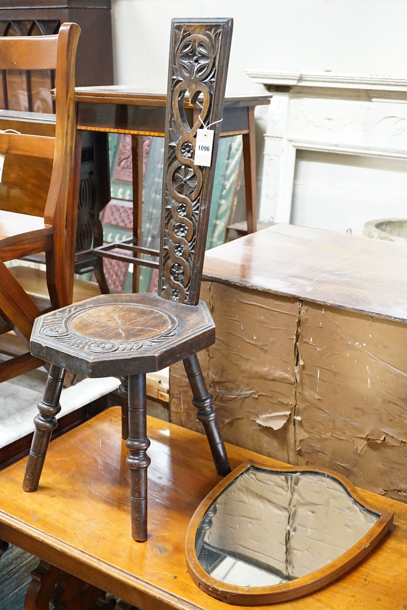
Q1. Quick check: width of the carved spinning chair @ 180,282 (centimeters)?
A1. Around 31.6 cm

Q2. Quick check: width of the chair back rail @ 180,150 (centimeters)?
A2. Around 9.9 cm

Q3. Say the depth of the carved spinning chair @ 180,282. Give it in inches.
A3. Around 66.3 in

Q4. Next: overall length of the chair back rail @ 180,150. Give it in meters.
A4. Around 0.544 m

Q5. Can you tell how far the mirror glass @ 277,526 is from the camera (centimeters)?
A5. Around 161.2 cm

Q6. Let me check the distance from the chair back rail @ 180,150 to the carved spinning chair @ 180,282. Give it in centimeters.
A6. Around 25.9 cm

